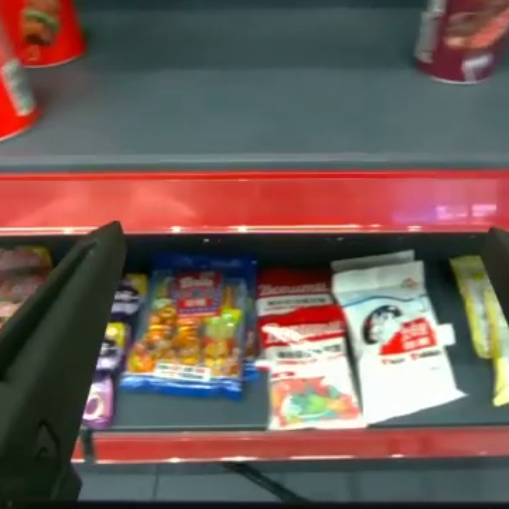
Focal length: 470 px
Width across the snack bags, please. Measure in inches.

4 inches

What would the snack bags measure tip to tip? Measure in inches.

6 inches

How far off is the snack bags from whoever took this picture? Measure in inches.

25 inches

